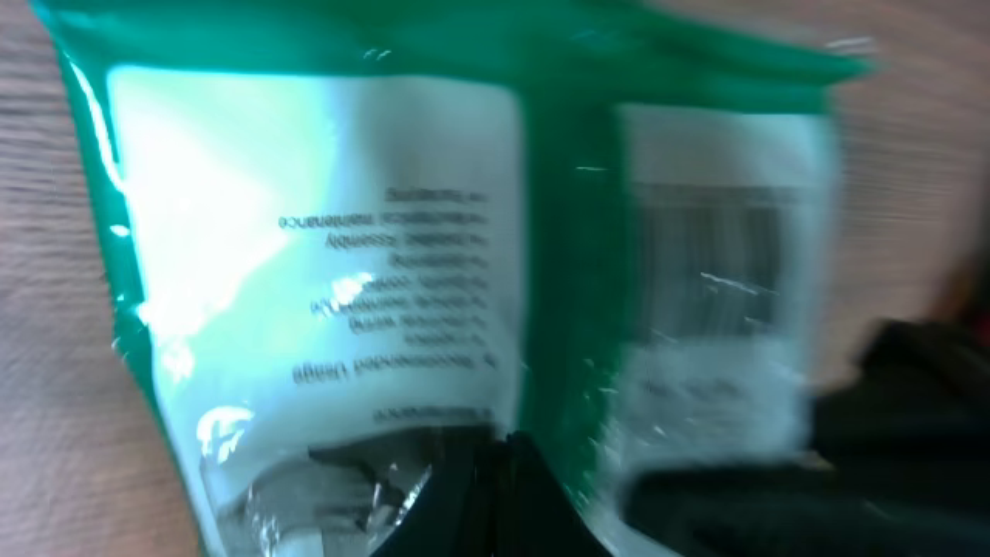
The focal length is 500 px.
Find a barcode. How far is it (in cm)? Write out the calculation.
Position in the image: (713, 231)
Opposite edges: (710, 336), (716, 187)
Span in pixels = sqrt((716 - 710)^2 + (336 - 187)^2) = 149 px
Real span: about 4.7 cm
Depth = focal length * real span / span in pixels = 500 * 4.7 / 149 = 15.8 cm
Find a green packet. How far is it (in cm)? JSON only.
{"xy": [461, 208], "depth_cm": 11.2}
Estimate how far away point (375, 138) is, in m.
0.100
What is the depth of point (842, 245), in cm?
19.0
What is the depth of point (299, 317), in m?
0.101
